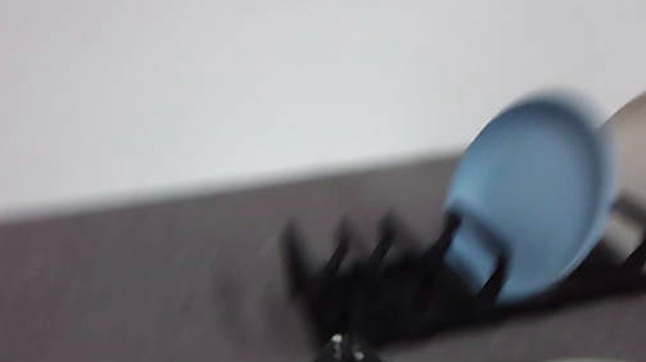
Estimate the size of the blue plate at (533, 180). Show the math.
True size ≈ 17.8 cm
Edge pixels: (456, 270), (598, 129)
Size in pixels = √((598 − 456)² + (270 − 129)²) = 200 px
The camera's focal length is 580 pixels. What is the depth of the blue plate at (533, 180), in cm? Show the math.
Distance = focal length × true size / size in pixels = 580 × 17.8 / 200 = 51.6 cm
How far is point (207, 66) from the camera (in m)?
0.744
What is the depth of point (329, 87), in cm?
80.5
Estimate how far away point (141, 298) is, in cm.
58.1
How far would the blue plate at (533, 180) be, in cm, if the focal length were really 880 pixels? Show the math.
Distance = focal length × true size / size in pixels = 880 × 17.8 / 200 = 78.3 cm
